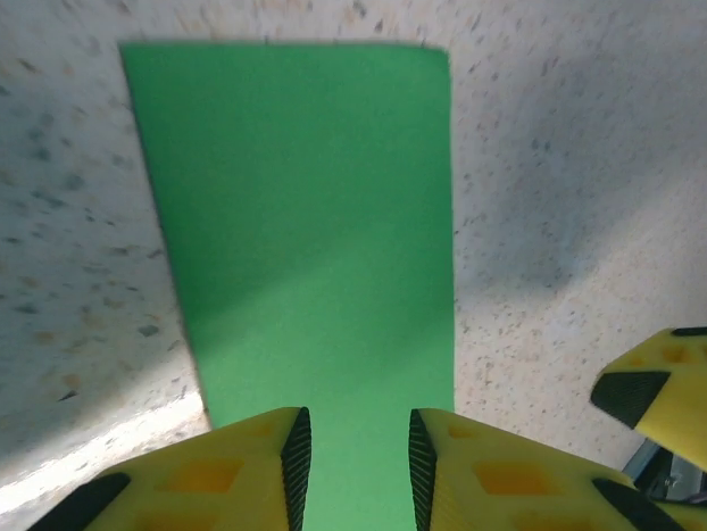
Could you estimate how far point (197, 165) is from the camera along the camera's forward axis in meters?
0.099

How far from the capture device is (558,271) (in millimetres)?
222

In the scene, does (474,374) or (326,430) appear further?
(474,374)

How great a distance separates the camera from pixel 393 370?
15.6 centimetres

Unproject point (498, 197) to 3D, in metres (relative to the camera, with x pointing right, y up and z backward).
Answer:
(0.058, 0.027, -0.176)

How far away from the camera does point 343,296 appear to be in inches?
5.30

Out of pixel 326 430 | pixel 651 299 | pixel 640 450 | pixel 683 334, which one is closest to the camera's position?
pixel 326 430

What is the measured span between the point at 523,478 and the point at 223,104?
95mm

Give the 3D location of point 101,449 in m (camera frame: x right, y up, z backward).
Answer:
(-0.057, -0.041, -0.098)

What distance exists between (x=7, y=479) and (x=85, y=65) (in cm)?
8.3

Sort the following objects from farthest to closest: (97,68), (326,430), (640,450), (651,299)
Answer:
(640,450) → (651,299) → (326,430) → (97,68)

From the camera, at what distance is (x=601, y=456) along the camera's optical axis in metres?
0.328

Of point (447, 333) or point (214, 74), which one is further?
point (447, 333)

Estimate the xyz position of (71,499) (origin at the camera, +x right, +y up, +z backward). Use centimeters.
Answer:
(-3.7, -3.1, -5.7)

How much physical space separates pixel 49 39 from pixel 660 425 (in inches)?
8.29

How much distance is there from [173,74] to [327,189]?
0.048m

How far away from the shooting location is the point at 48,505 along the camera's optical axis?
0.094 metres

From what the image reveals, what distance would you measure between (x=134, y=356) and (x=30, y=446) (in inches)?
1.00

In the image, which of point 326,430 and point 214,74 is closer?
point 214,74

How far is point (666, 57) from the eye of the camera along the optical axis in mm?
256

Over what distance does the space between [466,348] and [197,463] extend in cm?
13.5

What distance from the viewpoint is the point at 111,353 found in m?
0.096

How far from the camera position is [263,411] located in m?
0.124
